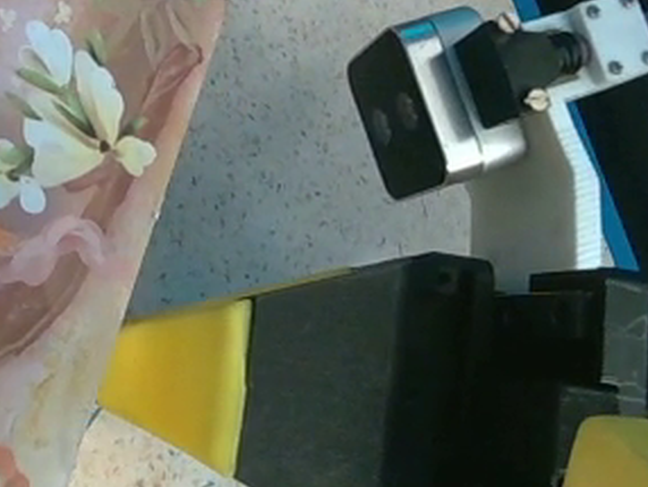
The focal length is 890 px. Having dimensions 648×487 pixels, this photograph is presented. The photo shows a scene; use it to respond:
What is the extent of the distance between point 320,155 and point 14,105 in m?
0.227

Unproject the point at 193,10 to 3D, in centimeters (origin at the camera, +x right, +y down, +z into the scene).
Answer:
(-2.6, -4.7, 17.4)

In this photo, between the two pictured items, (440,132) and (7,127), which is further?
(440,132)

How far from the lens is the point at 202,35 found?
175 millimetres

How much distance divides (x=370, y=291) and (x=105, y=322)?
0.065 metres

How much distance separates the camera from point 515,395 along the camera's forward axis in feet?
0.611

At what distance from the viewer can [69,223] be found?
0.142 meters

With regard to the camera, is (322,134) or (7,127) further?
(322,134)

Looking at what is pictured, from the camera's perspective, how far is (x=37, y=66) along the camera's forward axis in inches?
5.53

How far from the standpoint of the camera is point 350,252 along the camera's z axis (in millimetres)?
359

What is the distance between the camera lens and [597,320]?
17.9 cm

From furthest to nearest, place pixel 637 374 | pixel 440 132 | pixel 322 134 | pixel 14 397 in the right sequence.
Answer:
1. pixel 322 134
2. pixel 440 132
3. pixel 637 374
4. pixel 14 397

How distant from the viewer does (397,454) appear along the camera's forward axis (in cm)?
19.2

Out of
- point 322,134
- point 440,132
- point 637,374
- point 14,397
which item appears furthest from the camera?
point 322,134

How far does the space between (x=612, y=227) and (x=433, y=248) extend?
255 millimetres

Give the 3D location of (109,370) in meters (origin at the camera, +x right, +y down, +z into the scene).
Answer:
(-0.047, 0.028, 0.192)

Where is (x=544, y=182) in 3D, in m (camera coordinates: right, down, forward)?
(0.050, -0.015, 0.215)

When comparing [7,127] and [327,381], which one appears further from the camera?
[327,381]

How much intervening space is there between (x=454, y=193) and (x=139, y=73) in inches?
11.73

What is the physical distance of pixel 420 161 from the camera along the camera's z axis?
0.224 metres

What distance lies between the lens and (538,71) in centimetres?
20.7

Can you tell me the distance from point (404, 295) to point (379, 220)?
0.624 feet

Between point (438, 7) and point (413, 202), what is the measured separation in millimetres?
128
